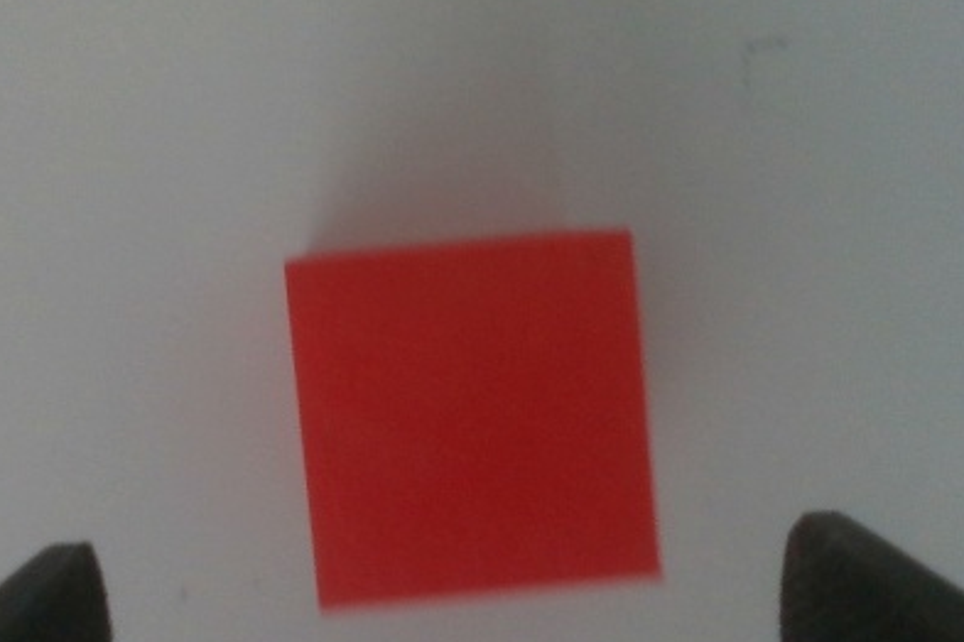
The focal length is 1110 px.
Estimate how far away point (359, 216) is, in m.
0.209
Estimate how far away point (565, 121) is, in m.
0.210
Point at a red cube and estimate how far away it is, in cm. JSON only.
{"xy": [464, 339], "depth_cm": 15.8}
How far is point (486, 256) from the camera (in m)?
0.157
